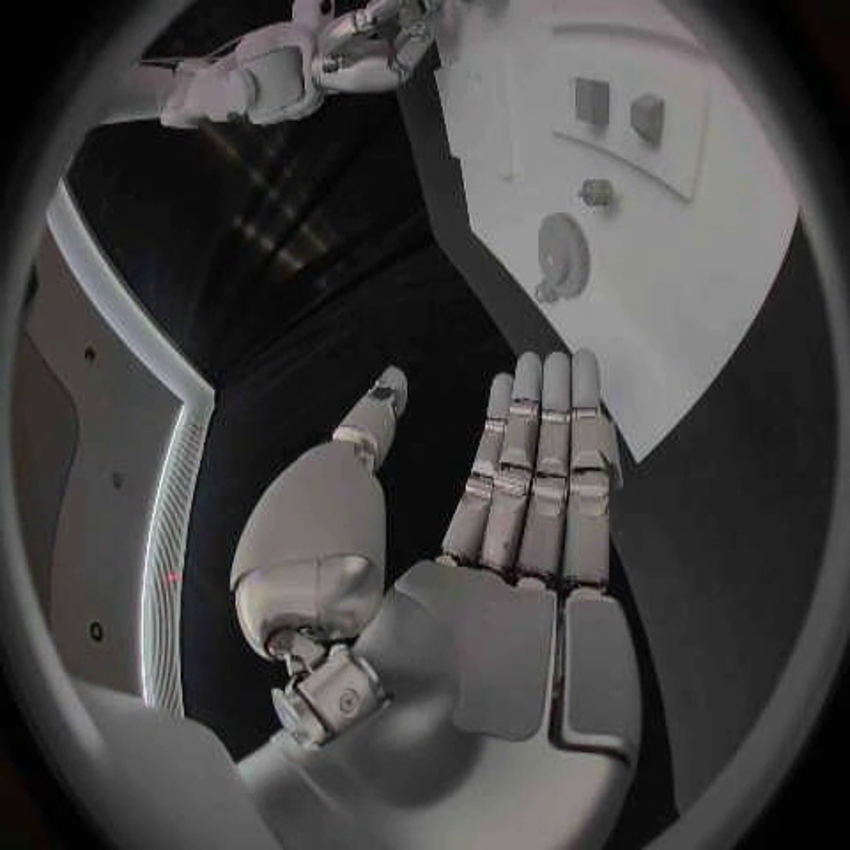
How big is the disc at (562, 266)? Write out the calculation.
Real size ≈ 5.9 cm
Edges: (561, 297), (566, 212)
Size in pixels = √((566 − 561)² + (297 − 212)²) = 85 px
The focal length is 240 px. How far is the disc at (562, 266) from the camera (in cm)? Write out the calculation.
Distance from the camera = focal length × real size / size in pixels = 240 × 5.9 / 85 = 16.7 cm
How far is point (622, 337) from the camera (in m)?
0.147
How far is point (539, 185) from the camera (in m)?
0.159
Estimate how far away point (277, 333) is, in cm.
122.1
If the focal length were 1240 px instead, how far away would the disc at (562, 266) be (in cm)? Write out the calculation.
Distance from the camera = focal length × real size / size in pixels = 1240 × 5.9 / 85 = 86.1 cm
